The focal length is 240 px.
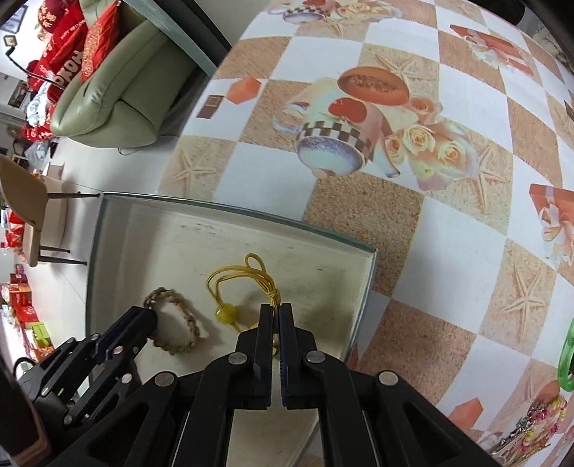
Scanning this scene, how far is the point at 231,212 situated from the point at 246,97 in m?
0.110

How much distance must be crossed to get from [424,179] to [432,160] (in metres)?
0.015

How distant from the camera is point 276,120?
15.6cm

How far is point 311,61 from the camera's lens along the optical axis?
0.510 ft

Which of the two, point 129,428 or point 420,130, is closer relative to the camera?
point 129,428

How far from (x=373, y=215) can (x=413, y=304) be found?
5.6 centimetres

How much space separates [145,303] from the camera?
0.157 m

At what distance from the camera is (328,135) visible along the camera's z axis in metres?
0.144

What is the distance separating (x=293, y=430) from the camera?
0.118 m

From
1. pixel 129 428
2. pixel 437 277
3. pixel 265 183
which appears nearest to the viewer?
pixel 129 428

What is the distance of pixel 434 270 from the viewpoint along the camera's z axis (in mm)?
114

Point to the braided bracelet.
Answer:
(183, 320)

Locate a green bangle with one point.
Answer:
[571,355]

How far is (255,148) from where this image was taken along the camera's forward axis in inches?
6.21

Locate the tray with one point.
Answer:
(317, 236)

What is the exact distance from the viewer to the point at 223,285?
0.475 ft

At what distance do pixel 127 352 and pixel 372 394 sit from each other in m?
0.135

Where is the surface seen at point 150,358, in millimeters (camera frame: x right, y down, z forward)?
(-115, 104, 155)

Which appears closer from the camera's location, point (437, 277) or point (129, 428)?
point (129, 428)

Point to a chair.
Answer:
(30, 221)

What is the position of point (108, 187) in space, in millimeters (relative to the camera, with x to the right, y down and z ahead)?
(-1031, -291, 1077)
